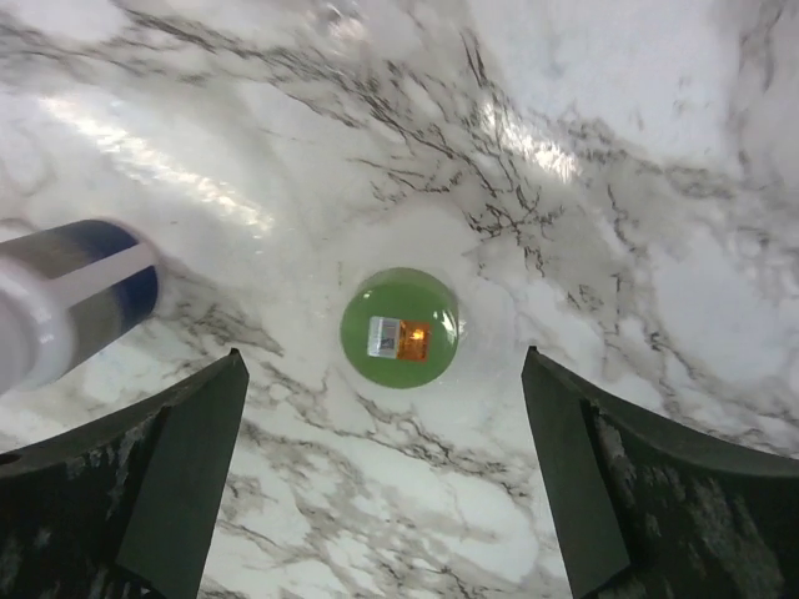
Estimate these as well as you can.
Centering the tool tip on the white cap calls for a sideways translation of 11 cm left.
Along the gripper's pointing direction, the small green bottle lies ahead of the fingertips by 4 cm.
